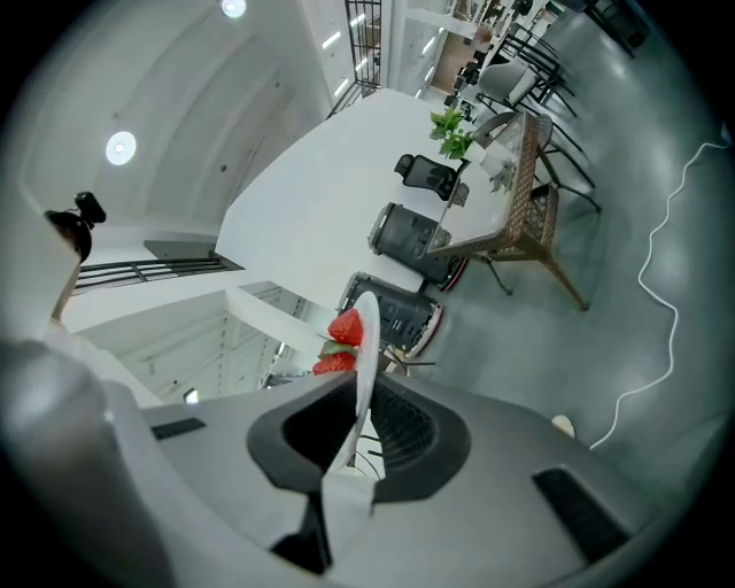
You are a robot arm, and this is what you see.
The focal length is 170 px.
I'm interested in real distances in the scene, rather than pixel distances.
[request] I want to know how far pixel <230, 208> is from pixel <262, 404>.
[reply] 3.66 metres
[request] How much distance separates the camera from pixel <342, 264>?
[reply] 2.48 metres
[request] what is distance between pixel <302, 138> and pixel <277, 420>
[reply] 3.51 metres
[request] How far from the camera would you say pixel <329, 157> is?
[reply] 2.24 metres
